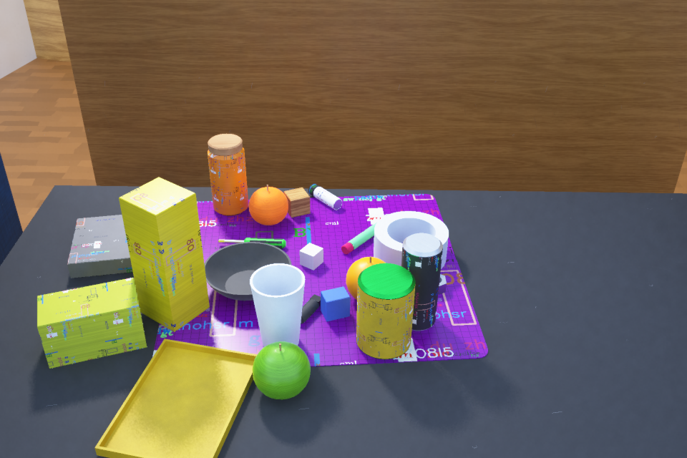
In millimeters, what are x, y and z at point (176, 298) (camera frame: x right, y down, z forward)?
(-226, 93, 982)

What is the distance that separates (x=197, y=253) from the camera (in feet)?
3.23

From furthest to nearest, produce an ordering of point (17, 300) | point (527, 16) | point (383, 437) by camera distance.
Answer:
point (527, 16), point (17, 300), point (383, 437)

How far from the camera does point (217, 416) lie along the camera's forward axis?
0.88 meters

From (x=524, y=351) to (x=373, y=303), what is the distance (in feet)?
0.75

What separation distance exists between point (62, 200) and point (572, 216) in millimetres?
898

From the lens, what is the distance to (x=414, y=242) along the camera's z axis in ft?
3.14

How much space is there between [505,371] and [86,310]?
54.7 cm

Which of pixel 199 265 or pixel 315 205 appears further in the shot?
pixel 315 205

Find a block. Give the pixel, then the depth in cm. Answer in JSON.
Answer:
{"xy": [311, 256], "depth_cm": 111.3}

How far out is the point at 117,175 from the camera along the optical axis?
157.9 cm

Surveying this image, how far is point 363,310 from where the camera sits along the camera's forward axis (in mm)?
931

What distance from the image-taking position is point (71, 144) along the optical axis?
3.34m

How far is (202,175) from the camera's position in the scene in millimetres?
1576

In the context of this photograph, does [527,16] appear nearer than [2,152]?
Yes

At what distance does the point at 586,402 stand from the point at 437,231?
13.68 inches

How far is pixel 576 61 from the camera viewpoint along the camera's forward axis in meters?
1.42

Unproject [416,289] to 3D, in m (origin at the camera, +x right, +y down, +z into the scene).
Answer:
(0.097, 0.080, 0.966)

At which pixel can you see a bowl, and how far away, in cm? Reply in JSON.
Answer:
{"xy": [240, 267], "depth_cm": 111.7}
